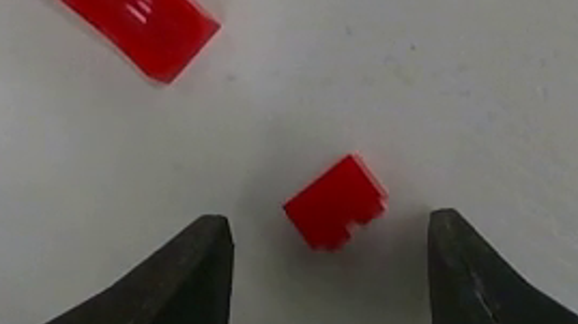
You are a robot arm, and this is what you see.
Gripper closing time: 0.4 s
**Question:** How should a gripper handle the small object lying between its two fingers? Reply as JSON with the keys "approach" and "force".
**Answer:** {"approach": "center the fingers on either side of it, line them up with two opposite sides, then close slowly", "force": "gentle but firm enough to stop it slipping"}

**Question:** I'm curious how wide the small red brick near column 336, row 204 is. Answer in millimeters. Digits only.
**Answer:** 11

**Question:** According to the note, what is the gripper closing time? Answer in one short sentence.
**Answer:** The gripper closing time is 0.4 s.

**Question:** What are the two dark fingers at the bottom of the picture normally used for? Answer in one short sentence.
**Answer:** They are used to grasp and hold objects.

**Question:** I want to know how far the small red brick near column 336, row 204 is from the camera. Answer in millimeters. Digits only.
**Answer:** 153

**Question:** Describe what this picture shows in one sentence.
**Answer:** Two dark gripper fingers are positioned around a small red block with a notched edge on a pale surface, with part of another shiny red object at the upper left.

